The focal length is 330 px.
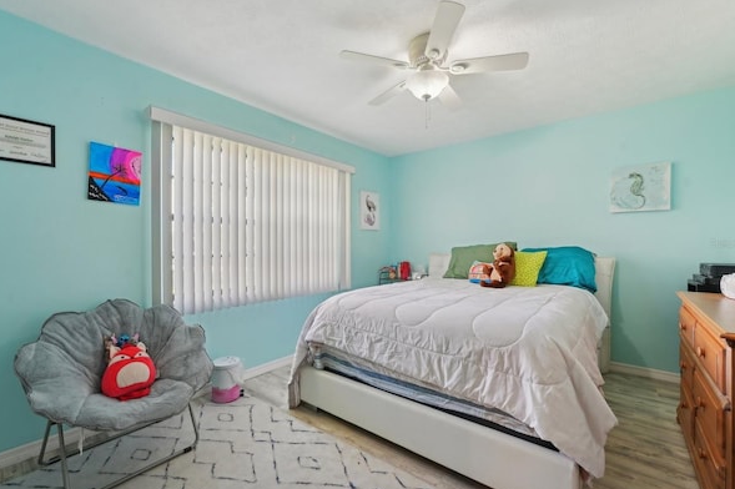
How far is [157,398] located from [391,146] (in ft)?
11.5

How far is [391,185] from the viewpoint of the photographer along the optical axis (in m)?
4.63

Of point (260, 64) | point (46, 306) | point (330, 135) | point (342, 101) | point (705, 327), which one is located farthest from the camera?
point (330, 135)

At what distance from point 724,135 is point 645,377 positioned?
206 centimetres

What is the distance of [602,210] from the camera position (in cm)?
316

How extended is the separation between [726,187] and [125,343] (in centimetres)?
441

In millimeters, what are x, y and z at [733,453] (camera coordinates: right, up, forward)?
(1248, -715, 1176)

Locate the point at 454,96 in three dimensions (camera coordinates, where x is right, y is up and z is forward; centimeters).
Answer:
(58, 100, 224)

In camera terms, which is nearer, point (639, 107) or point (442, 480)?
point (442, 480)

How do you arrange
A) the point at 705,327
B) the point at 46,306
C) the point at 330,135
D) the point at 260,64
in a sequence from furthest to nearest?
the point at 330,135, the point at 260,64, the point at 46,306, the point at 705,327

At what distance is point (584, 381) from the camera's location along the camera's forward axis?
1365 mm

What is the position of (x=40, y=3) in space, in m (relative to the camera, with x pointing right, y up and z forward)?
(-1.71, 1.26, 1.65)

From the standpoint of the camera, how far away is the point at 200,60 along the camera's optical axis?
2183 millimetres

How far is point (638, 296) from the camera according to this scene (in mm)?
2999

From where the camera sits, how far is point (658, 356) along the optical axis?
9.56 ft

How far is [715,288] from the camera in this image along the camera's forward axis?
2.18m

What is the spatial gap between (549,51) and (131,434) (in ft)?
11.6

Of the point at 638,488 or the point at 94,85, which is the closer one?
the point at 638,488

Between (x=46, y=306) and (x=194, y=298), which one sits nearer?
(x=46, y=306)

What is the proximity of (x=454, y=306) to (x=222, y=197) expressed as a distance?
1982 millimetres

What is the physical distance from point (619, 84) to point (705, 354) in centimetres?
207

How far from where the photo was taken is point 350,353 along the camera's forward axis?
6.59 ft

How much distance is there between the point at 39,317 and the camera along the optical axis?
5.86 feet
